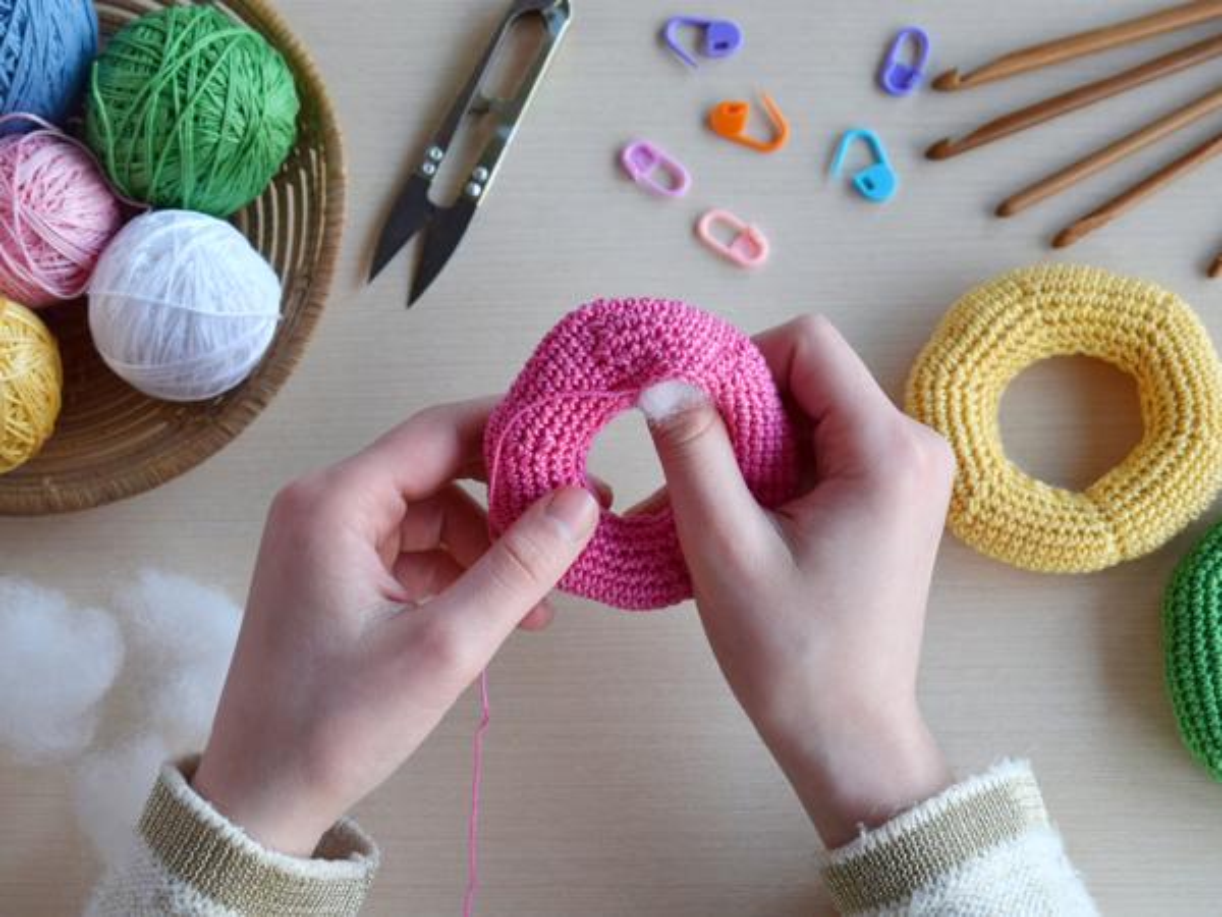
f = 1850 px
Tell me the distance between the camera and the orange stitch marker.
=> The orange stitch marker sits 54.0 centimetres from the camera.
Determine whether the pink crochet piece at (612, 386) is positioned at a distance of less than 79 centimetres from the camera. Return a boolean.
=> true
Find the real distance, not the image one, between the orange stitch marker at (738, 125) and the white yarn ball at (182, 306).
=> In the real scene, the orange stitch marker at (738, 125) and the white yarn ball at (182, 306) are separated by 16.9 centimetres, point to point.
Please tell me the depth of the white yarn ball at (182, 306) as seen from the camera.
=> The camera sees the white yarn ball at (182, 306) at a depth of 49.3 centimetres.
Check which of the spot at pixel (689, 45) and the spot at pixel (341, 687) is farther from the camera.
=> Between the spot at pixel (689, 45) and the spot at pixel (341, 687), the one lying at greater depth is the spot at pixel (689, 45).
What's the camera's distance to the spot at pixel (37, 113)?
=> In camera coordinates, the spot at pixel (37, 113) has a depth of 51.2 centimetres.
